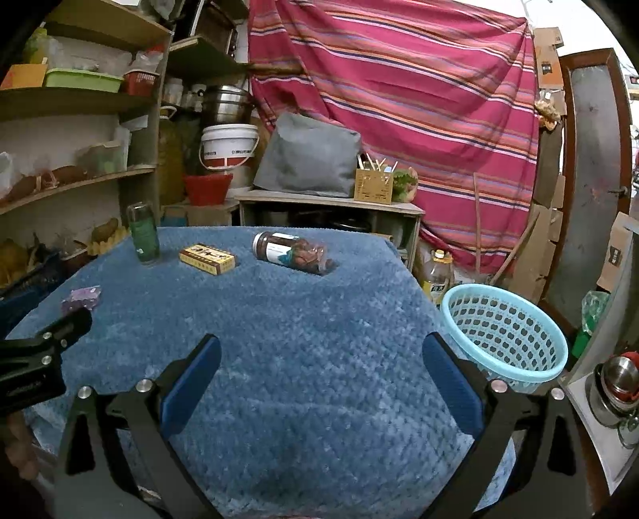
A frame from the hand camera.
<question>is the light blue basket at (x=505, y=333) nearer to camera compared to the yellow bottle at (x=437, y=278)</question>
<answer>yes</answer>
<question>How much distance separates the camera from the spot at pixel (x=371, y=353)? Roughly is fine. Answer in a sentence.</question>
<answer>The camera sees the spot at pixel (x=371, y=353) at a depth of 24 cm.</answer>
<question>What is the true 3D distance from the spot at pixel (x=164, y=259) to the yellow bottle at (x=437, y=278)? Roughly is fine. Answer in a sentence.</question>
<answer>Measured in 3D, the distance from the spot at pixel (x=164, y=259) to the yellow bottle at (x=437, y=278) is 118 cm.</answer>
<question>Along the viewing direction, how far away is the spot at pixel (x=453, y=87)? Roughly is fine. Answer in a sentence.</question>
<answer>The depth of the spot at pixel (x=453, y=87) is 94 cm.</answer>
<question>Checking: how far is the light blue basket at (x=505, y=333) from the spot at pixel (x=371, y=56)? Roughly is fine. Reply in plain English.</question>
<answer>Straight-line distance, the light blue basket at (x=505, y=333) to the spot at pixel (x=371, y=56): 134 cm.</answer>
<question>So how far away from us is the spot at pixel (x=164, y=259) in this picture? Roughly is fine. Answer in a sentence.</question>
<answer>The distance from the camera to the spot at pixel (x=164, y=259) comes out to 44 cm.</answer>
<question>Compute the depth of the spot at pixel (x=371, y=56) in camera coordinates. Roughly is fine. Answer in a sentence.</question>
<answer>Measured from the camera, the spot at pixel (x=371, y=56) is 93 cm away.</answer>
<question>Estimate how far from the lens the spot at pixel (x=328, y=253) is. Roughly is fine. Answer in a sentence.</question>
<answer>The distance from the camera to the spot at pixel (x=328, y=253) comes out to 51 cm.</answer>
